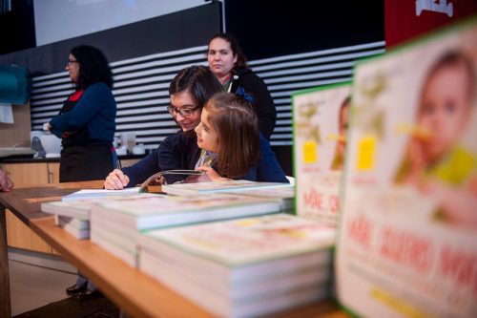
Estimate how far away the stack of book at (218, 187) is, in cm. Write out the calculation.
Opposite edges: (161, 190), (291, 183)
Real size ≈ 33.3 cm
Apparent size = √((291 - 161)² + (190 - 183)²) = 130 px
Focal length ≈ 430 px
Depth = focal length · real size / apparent size = 430 · 33.3 / 130 = 110.1 cm
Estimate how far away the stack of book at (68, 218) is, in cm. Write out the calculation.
Opposite edges: (40, 208), (90, 208)
Real size ≈ 10.8 cm
Apparent size = 90 - 40 = 50 px
Depth = focal length · real size / apparent size = 430 · 10.8 / 50 = 92.9 cm
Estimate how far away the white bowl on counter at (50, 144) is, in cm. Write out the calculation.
Opposite edges: (50, 133), (50, 158)
Real size ≈ 25.3 cm
Apparent size = 158 - 133 = 25 px
Depth = focal length · real size / apparent size = 430 · 25.3 / 25 = 435.2 cm
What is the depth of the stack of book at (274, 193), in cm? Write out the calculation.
Opposite edges: (232, 193), (293, 186)
Real size ≈ 13.1 cm
Apparent size = √((293 - 232)² + (193 - 186)²) = 61 px
Depth = focal length · real size / apparent size = 430 · 13.1 / 61 = 92.3 cm
